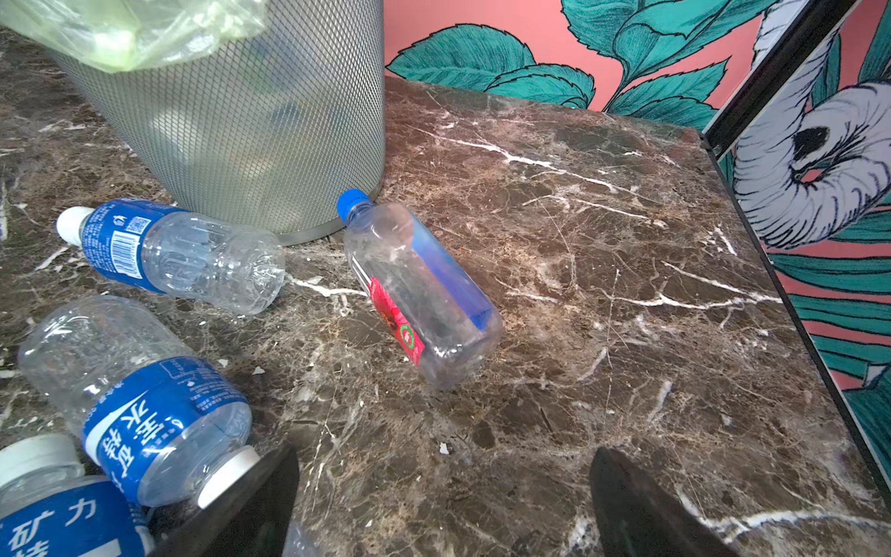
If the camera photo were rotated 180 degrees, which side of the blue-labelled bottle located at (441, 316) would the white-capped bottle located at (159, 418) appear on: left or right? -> right
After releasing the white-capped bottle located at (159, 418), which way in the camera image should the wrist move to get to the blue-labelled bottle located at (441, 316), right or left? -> right
